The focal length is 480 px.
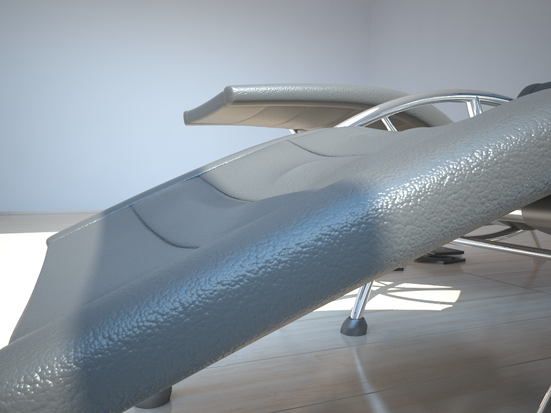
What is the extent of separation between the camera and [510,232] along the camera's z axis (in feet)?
3.93

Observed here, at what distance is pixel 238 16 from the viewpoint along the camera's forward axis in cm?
616

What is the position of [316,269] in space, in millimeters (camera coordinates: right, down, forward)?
(23, 35, 267)

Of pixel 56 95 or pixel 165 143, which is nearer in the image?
pixel 56 95

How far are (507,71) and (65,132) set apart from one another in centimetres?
480

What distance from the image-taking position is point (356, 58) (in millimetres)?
6858

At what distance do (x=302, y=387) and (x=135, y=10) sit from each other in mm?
5665

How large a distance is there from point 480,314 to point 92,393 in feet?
5.07

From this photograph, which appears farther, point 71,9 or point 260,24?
point 260,24

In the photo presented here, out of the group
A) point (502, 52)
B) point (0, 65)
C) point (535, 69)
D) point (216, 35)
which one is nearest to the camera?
point (535, 69)

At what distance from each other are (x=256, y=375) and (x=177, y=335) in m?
0.88

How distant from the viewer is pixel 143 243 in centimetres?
51

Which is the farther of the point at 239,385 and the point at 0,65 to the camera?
the point at 0,65

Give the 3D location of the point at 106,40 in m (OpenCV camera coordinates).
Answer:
(-1.97, -1.94, 5.57)

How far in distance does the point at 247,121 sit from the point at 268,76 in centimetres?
498

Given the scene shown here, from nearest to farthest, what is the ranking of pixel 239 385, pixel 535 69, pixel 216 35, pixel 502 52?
pixel 239 385 → pixel 535 69 → pixel 502 52 → pixel 216 35

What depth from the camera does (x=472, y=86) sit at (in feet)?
17.0

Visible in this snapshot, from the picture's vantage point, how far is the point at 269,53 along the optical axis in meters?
6.35

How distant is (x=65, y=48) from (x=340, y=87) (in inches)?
197

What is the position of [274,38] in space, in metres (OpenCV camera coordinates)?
(-0.01, -2.24, 6.36)

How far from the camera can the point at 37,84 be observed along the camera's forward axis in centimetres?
532

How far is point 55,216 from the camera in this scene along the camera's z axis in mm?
5085

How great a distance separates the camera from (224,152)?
20.3 ft
